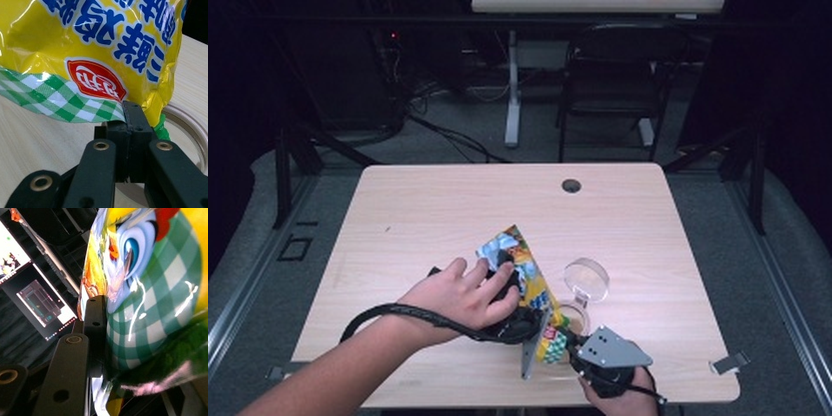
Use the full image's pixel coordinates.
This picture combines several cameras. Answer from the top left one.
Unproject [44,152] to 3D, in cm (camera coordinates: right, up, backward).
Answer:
(-6.6, -5.3, -20.7)

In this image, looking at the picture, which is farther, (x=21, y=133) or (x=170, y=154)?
(x=21, y=133)

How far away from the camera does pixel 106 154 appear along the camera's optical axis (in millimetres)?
68

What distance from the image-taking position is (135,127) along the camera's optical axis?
0.267 feet

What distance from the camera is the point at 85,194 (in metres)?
0.051

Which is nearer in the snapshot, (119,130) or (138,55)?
(119,130)

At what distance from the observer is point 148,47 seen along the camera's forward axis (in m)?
0.105

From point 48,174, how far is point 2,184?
14.9 cm

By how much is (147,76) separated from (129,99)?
0.057ft

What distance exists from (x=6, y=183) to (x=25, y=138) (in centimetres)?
5.3

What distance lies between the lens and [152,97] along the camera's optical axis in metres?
0.119

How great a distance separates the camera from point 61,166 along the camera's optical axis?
0.649 ft

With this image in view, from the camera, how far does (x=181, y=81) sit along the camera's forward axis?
0.357 metres

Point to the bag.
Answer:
[64,39]

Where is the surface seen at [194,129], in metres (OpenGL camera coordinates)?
(0.066, -0.018, -0.135)

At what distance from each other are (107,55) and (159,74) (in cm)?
3.8

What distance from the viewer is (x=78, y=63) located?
95mm

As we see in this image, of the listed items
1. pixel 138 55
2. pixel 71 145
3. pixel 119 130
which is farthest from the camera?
pixel 71 145
